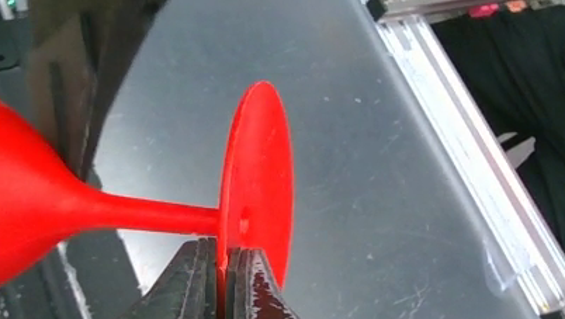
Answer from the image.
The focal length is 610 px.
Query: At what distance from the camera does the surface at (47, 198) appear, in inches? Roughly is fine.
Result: 6 in.
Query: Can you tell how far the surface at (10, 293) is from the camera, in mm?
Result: 438 mm.
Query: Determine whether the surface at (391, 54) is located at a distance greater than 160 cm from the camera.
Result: No.
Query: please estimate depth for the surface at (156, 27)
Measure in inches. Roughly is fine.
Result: 24 in.
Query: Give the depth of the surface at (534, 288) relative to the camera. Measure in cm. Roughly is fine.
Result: 68 cm.
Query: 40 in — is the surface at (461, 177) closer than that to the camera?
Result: Yes.
